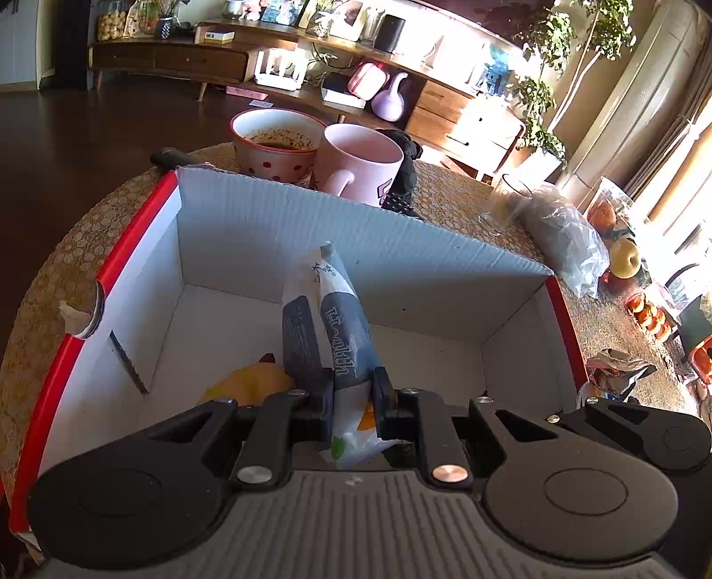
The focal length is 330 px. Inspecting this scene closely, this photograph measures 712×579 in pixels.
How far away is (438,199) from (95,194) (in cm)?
121.2

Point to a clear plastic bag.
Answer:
[565, 245]

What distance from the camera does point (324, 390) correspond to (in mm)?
109

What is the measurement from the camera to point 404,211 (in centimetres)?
38.0

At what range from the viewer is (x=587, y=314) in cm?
42.0

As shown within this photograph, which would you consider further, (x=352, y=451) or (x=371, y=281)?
(x=371, y=281)

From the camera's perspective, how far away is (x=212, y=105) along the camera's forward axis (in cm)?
148.3

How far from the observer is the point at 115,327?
0.133 m

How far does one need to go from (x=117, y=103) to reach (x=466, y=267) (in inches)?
82.50

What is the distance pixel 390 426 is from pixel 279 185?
0.149 m

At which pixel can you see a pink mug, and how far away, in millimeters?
(361, 161), 272 millimeters

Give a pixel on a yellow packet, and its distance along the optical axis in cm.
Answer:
(249,383), 17.4 cm

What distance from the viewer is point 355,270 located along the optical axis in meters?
0.234

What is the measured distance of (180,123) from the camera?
131.4cm

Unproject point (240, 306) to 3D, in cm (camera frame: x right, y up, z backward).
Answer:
(-8.8, -0.8, -25.3)

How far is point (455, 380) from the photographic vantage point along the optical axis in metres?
0.270

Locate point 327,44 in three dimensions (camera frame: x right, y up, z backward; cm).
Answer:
(-11.6, 116.5, -121.9)

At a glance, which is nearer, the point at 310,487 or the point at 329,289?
the point at 310,487

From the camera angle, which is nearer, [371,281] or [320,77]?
[371,281]

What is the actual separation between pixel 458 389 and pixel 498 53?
184.6 cm
